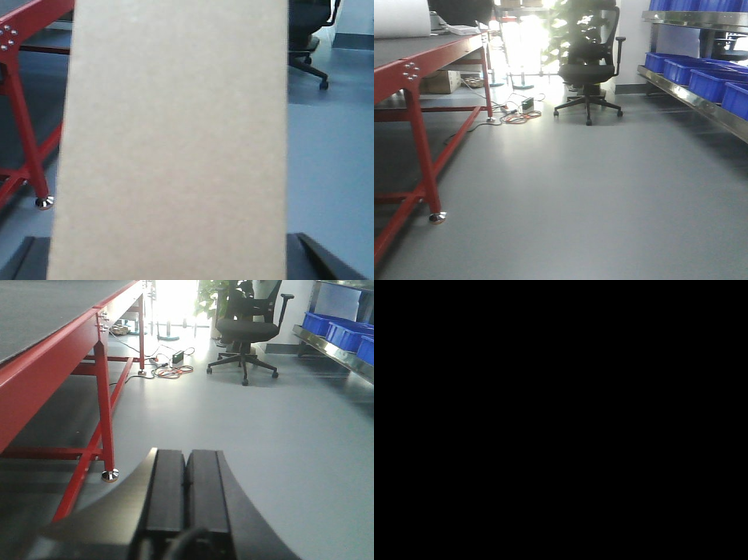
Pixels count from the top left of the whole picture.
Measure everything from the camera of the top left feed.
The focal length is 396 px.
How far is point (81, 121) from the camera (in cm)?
8.9
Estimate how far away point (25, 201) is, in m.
1.736
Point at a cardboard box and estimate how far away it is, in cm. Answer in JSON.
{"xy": [176, 175], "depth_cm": 8.9}
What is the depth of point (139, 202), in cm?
8.9
